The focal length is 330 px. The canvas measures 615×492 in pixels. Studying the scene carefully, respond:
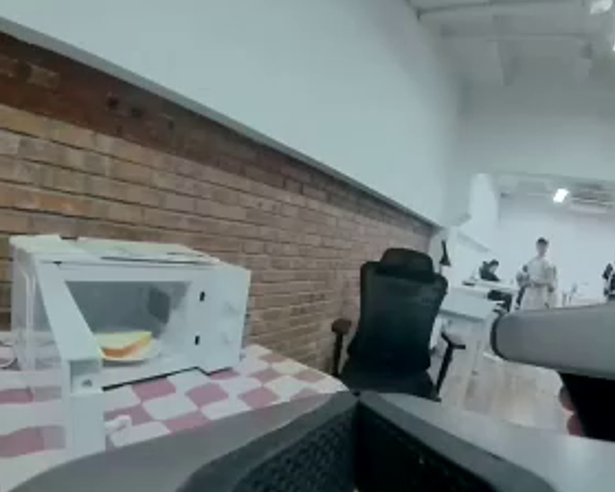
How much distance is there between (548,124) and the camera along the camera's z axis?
2653 mm

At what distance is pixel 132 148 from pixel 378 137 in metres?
1.316

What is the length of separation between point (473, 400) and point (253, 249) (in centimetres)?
230.0

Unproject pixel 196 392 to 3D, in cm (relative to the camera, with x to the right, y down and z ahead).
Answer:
(-23.7, 30.8, 67.0)

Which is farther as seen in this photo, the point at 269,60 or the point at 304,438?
the point at 269,60

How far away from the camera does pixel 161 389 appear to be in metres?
0.642

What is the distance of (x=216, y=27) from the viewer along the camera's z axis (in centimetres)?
85.7

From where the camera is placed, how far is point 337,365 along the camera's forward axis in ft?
5.722

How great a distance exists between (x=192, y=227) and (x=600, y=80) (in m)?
3.837

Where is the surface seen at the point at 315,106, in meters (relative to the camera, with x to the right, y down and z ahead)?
(0.023, -0.575, 1.300)

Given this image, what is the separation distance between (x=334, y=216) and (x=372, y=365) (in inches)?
34.18

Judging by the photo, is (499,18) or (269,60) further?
(499,18)

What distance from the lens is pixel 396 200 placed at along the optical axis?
7.053 ft

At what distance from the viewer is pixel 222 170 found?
3.839 feet

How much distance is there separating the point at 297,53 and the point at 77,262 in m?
1.038

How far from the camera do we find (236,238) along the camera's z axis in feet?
4.202

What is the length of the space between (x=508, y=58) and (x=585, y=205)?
3.326 m

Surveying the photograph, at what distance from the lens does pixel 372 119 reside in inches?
66.46

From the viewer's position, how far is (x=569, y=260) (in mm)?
4483

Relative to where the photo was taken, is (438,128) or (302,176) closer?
(302,176)

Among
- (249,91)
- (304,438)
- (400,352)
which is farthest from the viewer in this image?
(400,352)

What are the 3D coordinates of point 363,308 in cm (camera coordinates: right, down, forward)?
(31.7, 36.4, 187.6)

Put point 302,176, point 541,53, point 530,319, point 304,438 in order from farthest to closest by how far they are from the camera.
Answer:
point 541,53 > point 302,176 > point 530,319 > point 304,438
